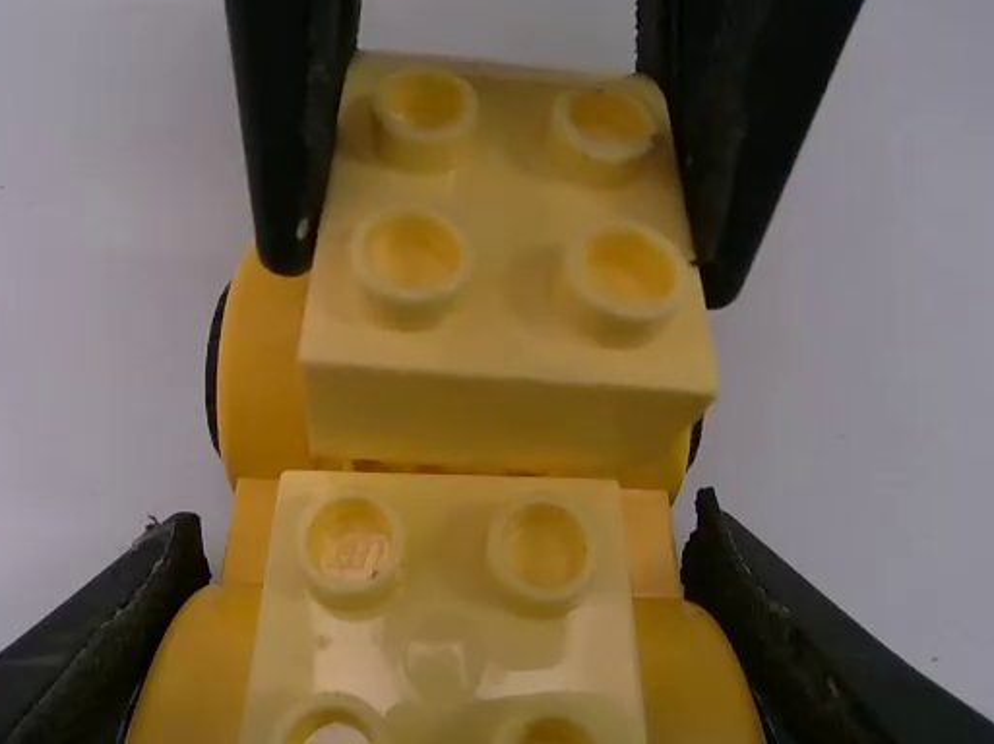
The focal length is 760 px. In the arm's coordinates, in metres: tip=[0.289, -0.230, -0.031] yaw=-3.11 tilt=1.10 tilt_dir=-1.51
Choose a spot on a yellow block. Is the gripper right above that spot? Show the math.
Yellow block: at (442, 609)
Spot straight below the gripper: (431, 560)
Gap right in the image ≈ 0.003 m
Gap up in the image ≈ -0.014 m
Image right, in the arm's axes = (cos(yaw), sin(yaw)) = (cos(-3.11), sin(-3.11)) = (-1.000, -0.032)
Image up, in the arm's axes = (-sin(yaw), cos(yaw)) = (0.032, -1.000)
Move = gap right × image right + gap up × image up = 0.003 × (-1.000, -0.032) + (-0.014) × (0.032, -1.000) = (-0.003, 0.014) m
Target = tip + move = (0.289, -0.230) + (-0.003, 0.014) = (0.286, -0.216) m
Length of the move = √((-0.003)² + 0.014²) = 0.014 m
Lined up (within 0.02 m)? 0.014 < 0.02, so yes
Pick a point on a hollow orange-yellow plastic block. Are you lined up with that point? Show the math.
Hollow orange-yellow plastic block: at (502, 318)
Spot straight below the gripper: (431, 560)
Gap right in the image ≈ 0.008 m
Gap up in the image ≈ 0.005 m
Image right, in the arm's axes = (cos(yaw), sin(yaw)) = (cos(-3.11), sin(-3.11)) = (-1.000, -0.032)
Image up, in the arm's axes = (-sin(yaw), cos(yaw)) = (0.032, -1.000)
Move = gap right × image right + gap up × image up = 0.008 × (-1.000, -0.032) + 0.005 × (0.032, -1.000) = (-0.008, -0.005) m
Target = tip + move = (0.289, -0.230) + (-0.008, -0.005) = (0.281, -0.235) m
Length of the move = √((-0.008)² + (-0.005)²) = 0.009 m
Lined up (within 0.02 m)? 0.009 < 0.02, so yes
